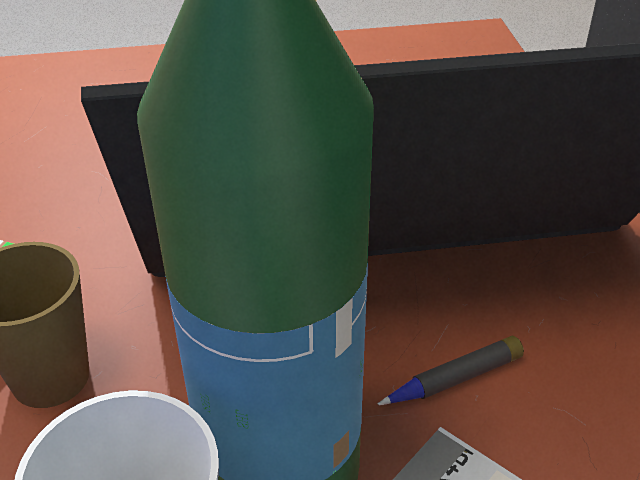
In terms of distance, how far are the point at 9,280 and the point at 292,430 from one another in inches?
8.50

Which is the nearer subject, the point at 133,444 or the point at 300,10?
the point at 300,10

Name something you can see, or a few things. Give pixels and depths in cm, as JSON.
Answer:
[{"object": "marker", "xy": [458, 370], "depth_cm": 48.8}]

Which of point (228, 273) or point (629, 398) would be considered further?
point (629, 398)

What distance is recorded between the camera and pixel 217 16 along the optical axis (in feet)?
0.86

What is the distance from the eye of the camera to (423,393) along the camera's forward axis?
1.579ft

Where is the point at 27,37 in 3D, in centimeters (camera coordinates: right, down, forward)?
(-95.4, -66.1, 264.8)

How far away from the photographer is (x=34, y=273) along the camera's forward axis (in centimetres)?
48.4

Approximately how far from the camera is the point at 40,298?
1.623ft

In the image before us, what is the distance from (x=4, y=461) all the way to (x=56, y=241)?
0.19m

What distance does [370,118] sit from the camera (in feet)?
0.97

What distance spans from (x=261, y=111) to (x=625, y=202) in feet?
1.22

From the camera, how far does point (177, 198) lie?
0.948 ft

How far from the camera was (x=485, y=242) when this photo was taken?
23.28 inches

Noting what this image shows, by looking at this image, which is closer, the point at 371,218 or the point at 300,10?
the point at 300,10

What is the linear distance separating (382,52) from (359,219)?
1.762ft

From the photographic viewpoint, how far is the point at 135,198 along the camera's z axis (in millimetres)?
460

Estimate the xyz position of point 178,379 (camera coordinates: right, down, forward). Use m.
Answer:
(-0.088, 0.086, 0.502)
